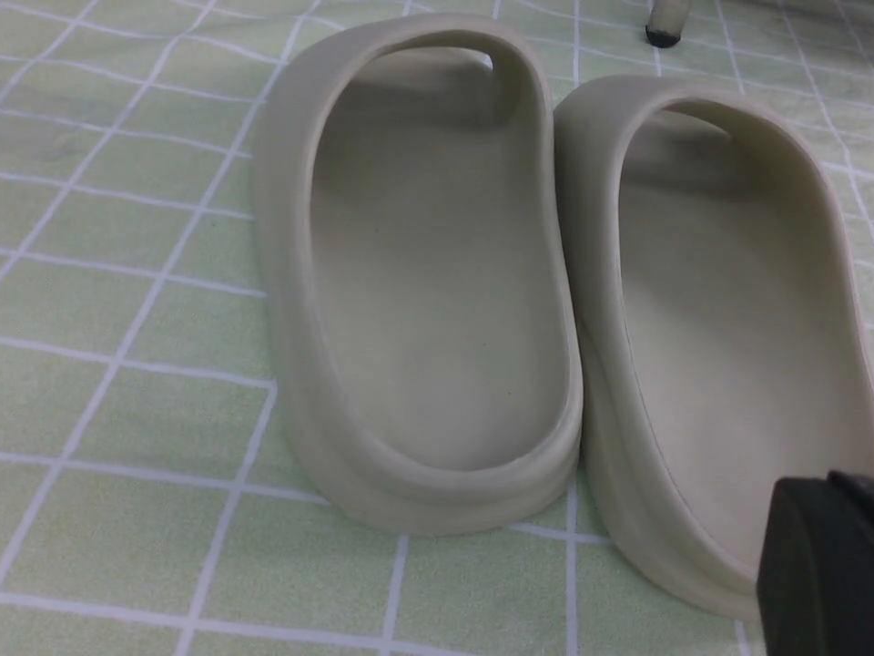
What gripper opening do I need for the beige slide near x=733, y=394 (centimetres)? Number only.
9
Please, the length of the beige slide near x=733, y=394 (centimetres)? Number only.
17
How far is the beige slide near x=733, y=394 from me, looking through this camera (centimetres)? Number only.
27
